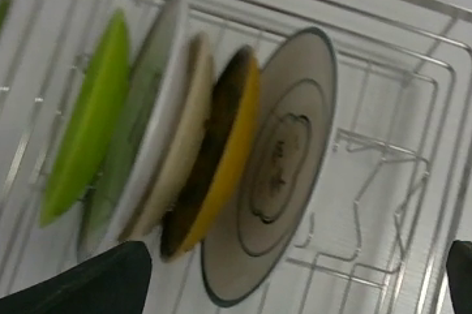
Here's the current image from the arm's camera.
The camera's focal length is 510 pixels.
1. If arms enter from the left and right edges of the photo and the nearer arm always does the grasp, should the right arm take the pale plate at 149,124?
no
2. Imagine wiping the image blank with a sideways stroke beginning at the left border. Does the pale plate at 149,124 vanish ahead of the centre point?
yes
